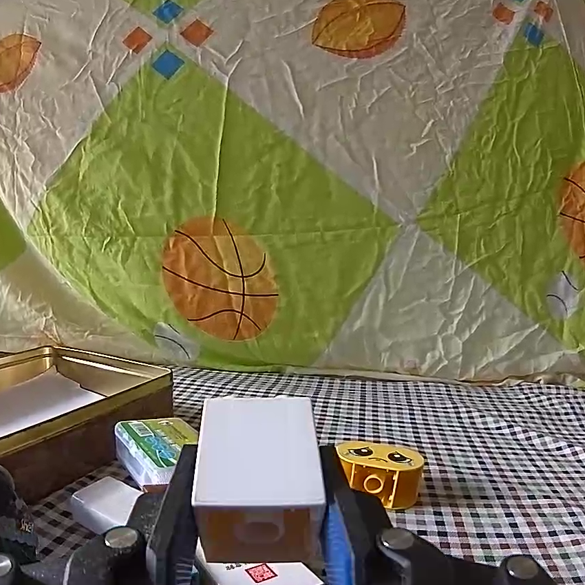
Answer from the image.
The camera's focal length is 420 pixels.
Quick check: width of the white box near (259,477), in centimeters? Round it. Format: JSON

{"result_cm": 3}

